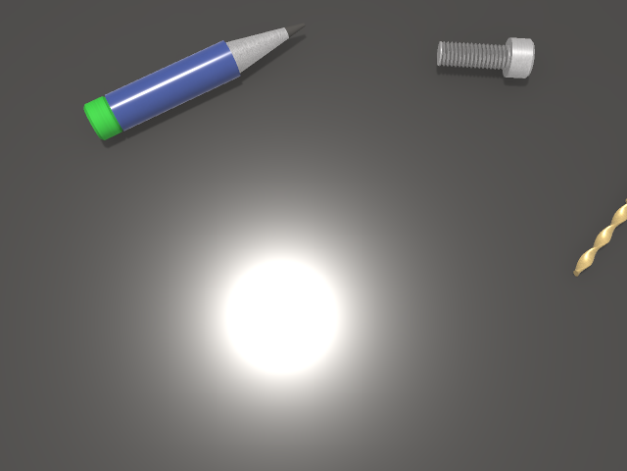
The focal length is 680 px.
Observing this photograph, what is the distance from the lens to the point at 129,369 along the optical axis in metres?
0.25

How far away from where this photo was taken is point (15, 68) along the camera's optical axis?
281 millimetres

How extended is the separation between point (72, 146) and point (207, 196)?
0.190 ft

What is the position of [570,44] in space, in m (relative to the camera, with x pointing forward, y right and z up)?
(0.282, 0.108, 0.080)

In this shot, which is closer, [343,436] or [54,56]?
[343,436]

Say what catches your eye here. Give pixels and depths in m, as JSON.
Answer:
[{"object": "bolt", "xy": [491, 56], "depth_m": 0.269}, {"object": "marker", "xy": [180, 81], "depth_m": 0.263}]

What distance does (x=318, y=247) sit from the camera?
260 mm

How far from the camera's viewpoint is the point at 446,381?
0.807ft

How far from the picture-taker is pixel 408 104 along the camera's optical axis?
275 mm

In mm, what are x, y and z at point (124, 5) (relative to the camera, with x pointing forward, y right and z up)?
(289, -80, 97)

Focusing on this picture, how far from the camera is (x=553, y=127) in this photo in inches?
10.72

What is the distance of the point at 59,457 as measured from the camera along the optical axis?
240 millimetres

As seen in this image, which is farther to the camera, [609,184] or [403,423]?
[609,184]

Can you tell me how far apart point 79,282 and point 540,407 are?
17.6cm

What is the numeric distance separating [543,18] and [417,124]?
7.4 cm

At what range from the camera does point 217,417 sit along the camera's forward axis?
24.3 centimetres

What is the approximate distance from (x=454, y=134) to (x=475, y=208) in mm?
32
